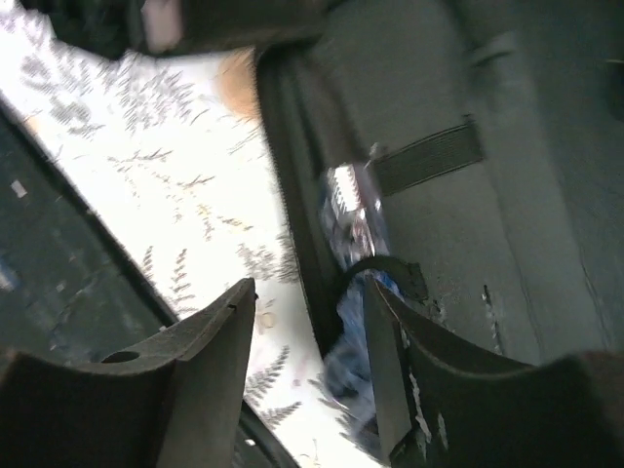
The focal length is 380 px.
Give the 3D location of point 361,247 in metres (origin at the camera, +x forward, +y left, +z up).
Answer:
(0.167, -0.021, -0.004)

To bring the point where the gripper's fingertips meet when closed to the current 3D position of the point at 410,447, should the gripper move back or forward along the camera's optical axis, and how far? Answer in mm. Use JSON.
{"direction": "back", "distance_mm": 67}

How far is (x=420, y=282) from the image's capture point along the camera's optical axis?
162 mm

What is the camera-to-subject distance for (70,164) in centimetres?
21.0

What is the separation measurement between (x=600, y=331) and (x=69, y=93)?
0.275 metres

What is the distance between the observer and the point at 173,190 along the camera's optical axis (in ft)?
0.639

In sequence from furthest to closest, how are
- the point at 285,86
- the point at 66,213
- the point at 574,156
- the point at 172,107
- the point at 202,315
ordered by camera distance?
1. the point at 66,213
2. the point at 172,107
3. the point at 285,86
4. the point at 574,156
5. the point at 202,315

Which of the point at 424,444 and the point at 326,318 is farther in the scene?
the point at 326,318

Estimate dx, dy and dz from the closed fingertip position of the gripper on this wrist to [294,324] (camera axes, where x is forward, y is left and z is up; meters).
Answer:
(0.034, 0.007, -0.022)

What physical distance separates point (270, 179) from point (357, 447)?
5.24 inches

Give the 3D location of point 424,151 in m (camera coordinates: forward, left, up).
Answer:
(0.159, -0.047, 0.036)

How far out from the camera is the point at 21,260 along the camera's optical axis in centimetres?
22.7

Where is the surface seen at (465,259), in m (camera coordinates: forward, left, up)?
(0.157, -0.063, -0.009)

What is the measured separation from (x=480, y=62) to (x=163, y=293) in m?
0.182

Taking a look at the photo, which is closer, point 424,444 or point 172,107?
point 424,444

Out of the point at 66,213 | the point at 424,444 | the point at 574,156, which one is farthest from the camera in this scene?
the point at 66,213

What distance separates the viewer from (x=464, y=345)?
8.4 cm

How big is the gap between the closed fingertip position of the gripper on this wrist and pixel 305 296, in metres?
0.032

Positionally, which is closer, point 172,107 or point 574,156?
point 574,156

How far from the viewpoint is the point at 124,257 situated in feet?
0.688

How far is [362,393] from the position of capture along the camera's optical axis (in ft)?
0.549

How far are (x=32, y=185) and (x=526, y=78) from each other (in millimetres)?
259

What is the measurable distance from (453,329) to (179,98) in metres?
0.168

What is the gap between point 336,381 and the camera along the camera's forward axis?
0.568 ft

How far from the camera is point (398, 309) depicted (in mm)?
109

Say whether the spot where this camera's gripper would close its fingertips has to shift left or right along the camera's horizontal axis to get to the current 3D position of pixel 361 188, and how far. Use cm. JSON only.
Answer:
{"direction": "right", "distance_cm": 2.2}

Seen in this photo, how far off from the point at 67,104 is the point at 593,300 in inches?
10.53
